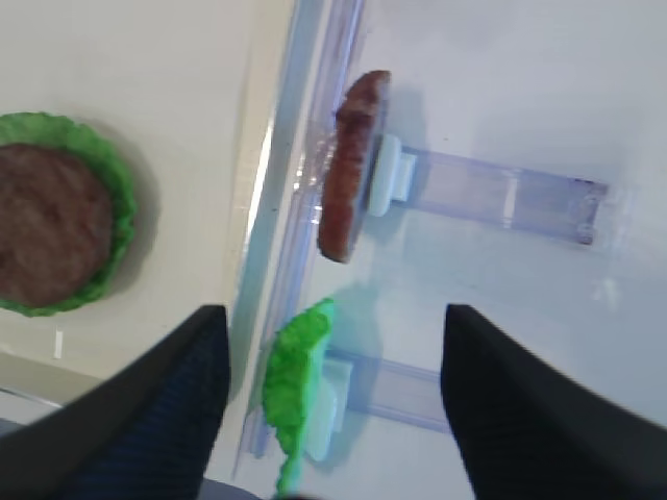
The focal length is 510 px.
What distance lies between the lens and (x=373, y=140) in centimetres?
20.9

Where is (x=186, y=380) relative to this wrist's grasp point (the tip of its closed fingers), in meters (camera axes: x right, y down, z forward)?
(-0.027, 0.001, -0.031)

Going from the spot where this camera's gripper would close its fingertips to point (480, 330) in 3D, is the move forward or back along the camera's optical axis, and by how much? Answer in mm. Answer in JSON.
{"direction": "back", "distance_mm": 20}

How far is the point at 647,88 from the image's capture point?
0.268 meters

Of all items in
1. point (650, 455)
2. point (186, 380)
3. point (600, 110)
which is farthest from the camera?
point (600, 110)

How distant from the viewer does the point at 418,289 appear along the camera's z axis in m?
0.296

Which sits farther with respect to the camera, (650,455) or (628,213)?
(628,213)

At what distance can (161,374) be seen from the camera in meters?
0.086

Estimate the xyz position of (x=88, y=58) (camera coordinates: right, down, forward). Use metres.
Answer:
(-0.148, -0.105, 0.307)

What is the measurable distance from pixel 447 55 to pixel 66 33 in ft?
0.739

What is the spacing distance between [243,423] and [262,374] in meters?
0.034

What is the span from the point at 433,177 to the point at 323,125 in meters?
0.069

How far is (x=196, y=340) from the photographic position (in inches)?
3.87

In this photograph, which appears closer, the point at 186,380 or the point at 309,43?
the point at 186,380

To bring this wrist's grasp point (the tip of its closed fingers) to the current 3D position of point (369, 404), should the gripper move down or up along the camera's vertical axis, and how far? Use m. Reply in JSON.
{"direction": "down", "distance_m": 0.078}

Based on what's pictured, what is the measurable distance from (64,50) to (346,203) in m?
0.221

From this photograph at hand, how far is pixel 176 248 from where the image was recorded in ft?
1.023

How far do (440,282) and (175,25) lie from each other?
0.214 m

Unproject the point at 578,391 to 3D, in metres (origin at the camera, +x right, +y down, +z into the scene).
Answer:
(0.039, 0.025, 0.082)

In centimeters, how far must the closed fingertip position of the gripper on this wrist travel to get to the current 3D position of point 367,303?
18.0

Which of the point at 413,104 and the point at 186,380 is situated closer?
the point at 186,380

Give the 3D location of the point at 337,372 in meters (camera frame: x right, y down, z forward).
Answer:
(0.000, 0.080, 0.295)

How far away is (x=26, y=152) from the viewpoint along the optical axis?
0.908 ft

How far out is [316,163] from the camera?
0.295 m

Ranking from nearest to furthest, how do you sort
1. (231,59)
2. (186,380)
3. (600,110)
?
(186,380)
(600,110)
(231,59)

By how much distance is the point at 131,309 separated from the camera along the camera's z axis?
1.051 ft

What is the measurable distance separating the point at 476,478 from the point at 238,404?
24.1 cm
